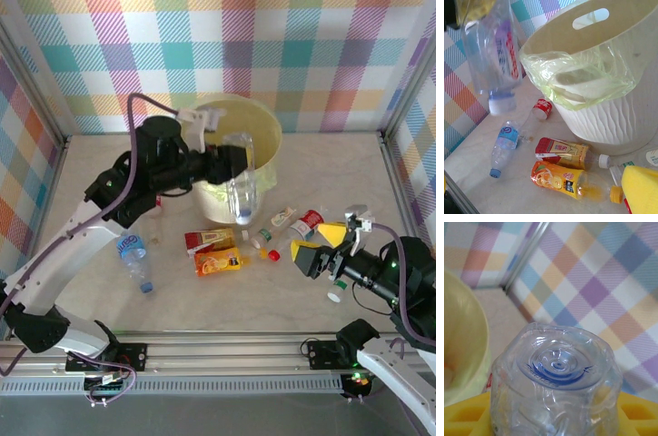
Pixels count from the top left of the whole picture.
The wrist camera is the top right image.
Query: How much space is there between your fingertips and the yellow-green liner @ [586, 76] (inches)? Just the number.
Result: 8.5
